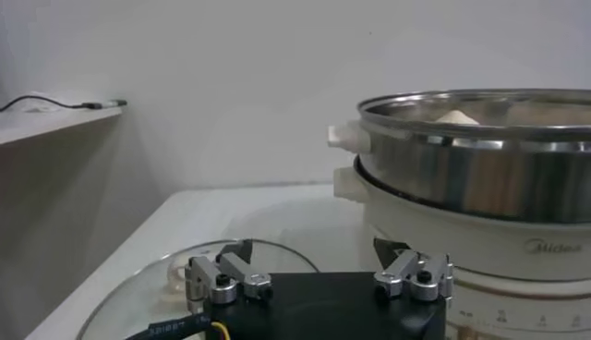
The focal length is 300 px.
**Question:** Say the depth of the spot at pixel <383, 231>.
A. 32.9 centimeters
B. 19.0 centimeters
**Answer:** A. 32.9 centimeters

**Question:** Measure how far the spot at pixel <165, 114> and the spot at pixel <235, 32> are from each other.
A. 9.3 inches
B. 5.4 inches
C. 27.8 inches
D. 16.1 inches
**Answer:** A. 9.3 inches

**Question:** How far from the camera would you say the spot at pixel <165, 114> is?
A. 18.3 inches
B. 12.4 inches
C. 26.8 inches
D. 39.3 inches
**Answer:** C. 26.8 inches

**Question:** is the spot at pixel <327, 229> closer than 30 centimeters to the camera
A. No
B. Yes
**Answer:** A. No

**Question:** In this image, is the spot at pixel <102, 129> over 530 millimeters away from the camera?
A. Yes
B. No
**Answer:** A. Yes

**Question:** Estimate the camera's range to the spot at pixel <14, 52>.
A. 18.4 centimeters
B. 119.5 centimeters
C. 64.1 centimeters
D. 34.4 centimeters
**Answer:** C. 64.1 centimeters

